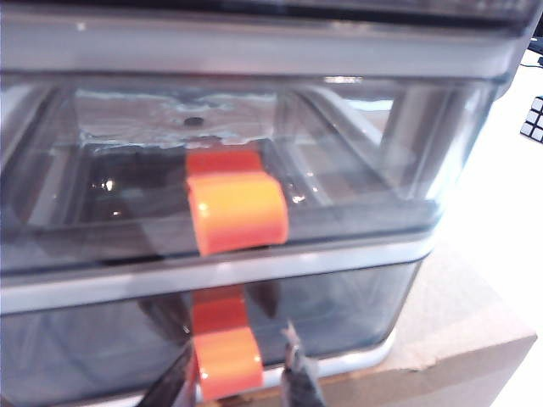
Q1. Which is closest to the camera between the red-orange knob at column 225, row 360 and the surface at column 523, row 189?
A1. the red-orange knob at column 225, row 360

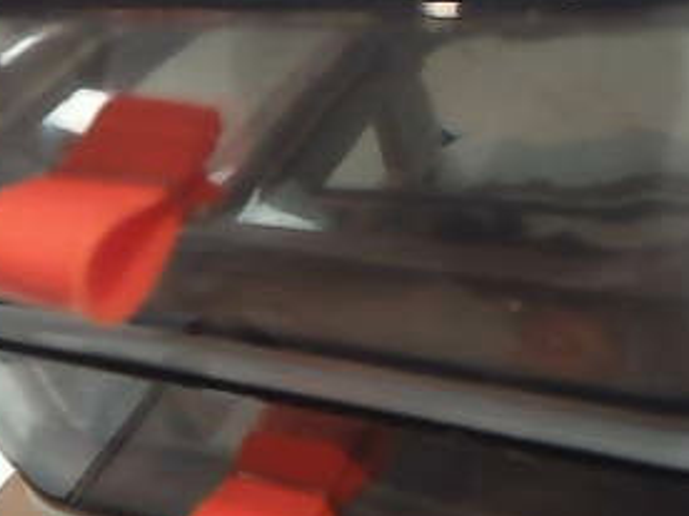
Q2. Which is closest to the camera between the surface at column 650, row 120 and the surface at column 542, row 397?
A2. the surface at column 650, row 120

